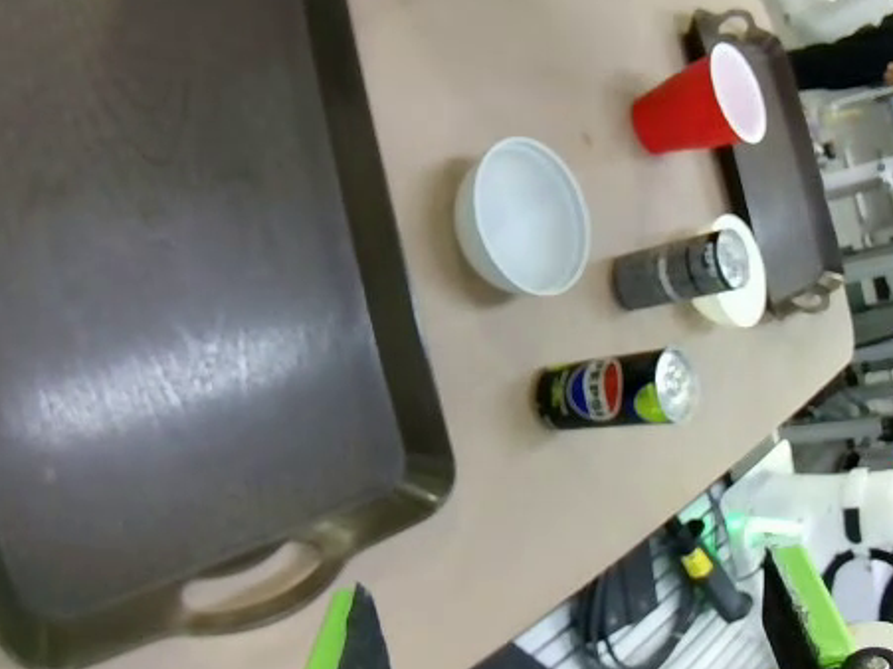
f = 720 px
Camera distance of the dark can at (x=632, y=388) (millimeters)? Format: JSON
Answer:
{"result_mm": 471}
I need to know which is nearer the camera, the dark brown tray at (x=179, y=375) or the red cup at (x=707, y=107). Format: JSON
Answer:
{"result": "dark brown tray"}
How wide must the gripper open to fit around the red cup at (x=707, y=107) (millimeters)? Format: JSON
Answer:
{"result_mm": 83}
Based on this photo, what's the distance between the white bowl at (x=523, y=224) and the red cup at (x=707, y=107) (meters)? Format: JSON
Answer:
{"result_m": 0.216}
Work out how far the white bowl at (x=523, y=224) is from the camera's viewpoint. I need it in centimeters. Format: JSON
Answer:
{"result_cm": 55.0}
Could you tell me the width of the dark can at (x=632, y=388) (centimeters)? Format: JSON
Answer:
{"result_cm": 4.8}
